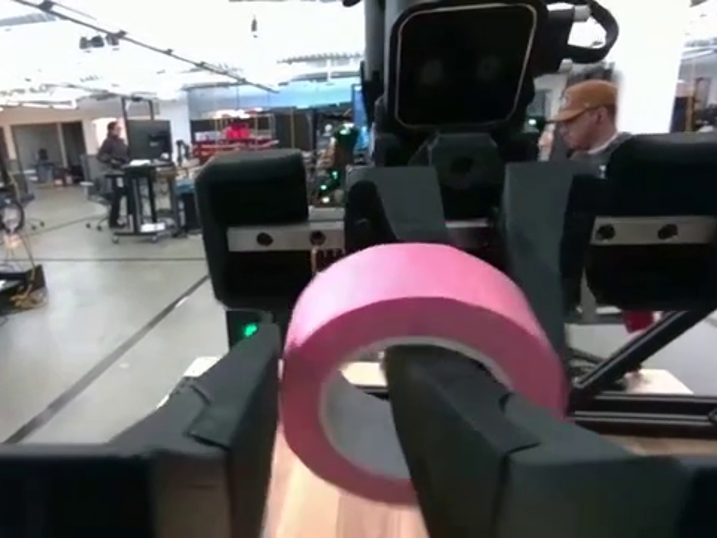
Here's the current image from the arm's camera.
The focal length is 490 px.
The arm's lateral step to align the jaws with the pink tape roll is 1 centimeter to the right.
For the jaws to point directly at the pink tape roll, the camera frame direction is up.
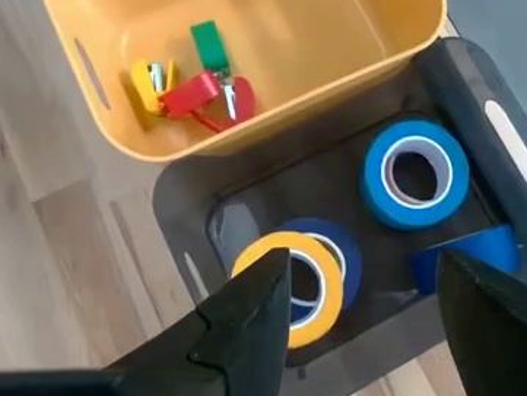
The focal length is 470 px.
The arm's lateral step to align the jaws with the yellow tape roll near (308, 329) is 2 centimeters to the left.
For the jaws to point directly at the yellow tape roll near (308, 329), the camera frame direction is down.
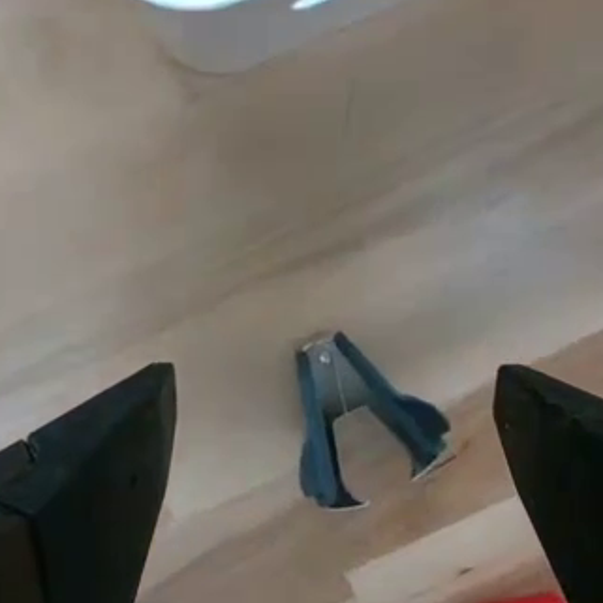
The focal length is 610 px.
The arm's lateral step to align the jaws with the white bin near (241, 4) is 2 centimeters to the left.
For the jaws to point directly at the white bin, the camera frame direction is up.
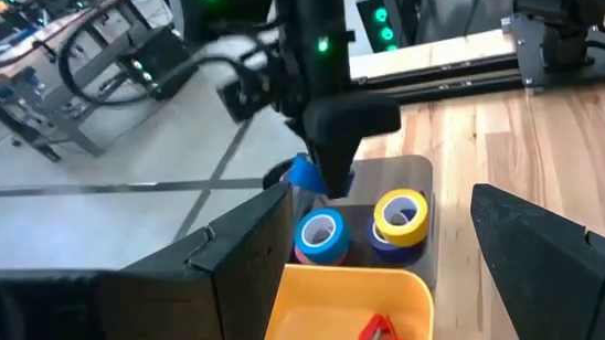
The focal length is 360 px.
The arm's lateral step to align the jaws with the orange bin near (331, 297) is 3 centimeters to the left.
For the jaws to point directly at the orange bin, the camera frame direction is down.
